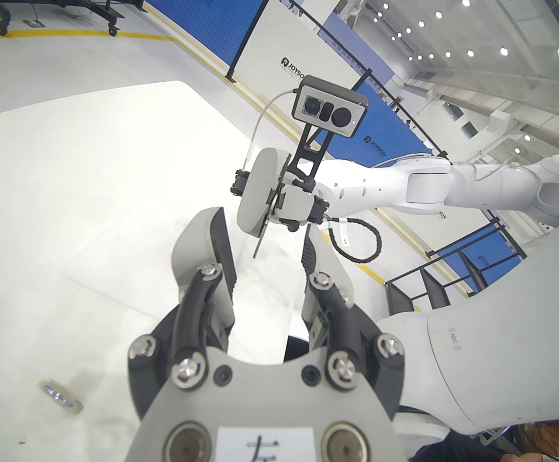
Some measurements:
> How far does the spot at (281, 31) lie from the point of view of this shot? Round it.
230 cm
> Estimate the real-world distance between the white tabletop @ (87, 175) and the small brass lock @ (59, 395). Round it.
30 cm
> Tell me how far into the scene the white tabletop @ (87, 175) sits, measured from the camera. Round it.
31 cm
